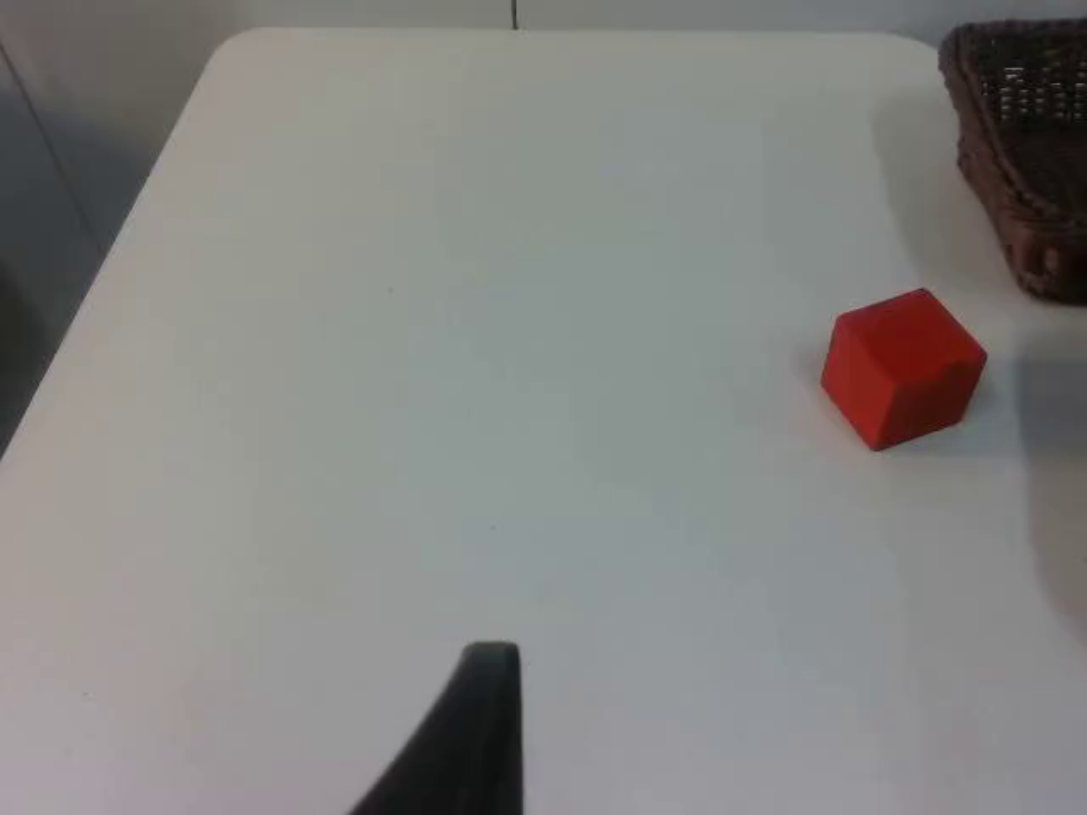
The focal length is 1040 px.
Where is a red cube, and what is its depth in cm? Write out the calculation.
Position in the image: (901, 367)
Edge pixels: (827, 394), (976, 342)
Size in pixels = sqrt((976 - 827)**2 + (394 - 342)**2) = 158 px
Physical size ~ 7.3 cm
Depth = focal length * physical size / size in pixels = 1040 * 7.3 / 158 = 48.1 cm
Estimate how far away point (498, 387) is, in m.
0.530
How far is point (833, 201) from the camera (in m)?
0.621
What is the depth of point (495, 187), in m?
0.638
